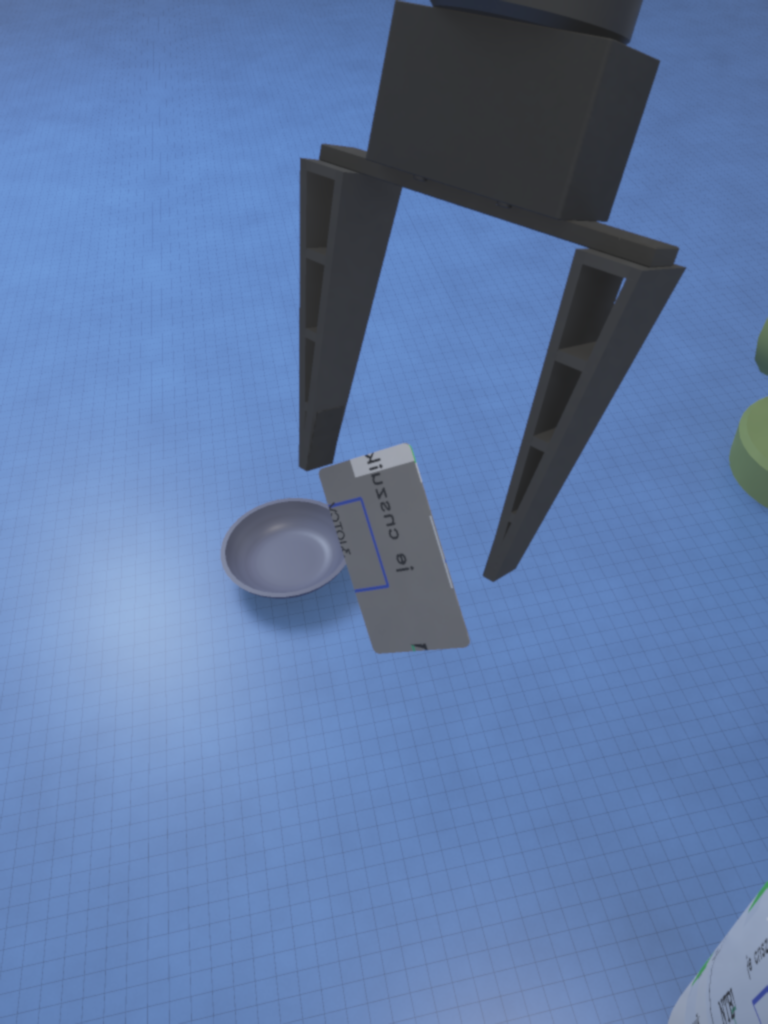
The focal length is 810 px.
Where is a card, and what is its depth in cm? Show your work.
Pixel: (394, 552)
Opposite edges: (363, 456), (423, 650)
Apparent span = √((423 - 363)² + (650 - 456)²) = 203 px
Physical span ≈ 8.6 cm
Distance from the camera = focal length × physical span / apparent span = 810 × 8.6 / 203 = 34.3 cm
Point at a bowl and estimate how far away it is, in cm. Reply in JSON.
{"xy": [283, 549], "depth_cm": 52.9}
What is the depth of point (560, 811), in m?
0.401
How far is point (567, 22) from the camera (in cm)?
22.2
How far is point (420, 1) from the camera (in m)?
1.448
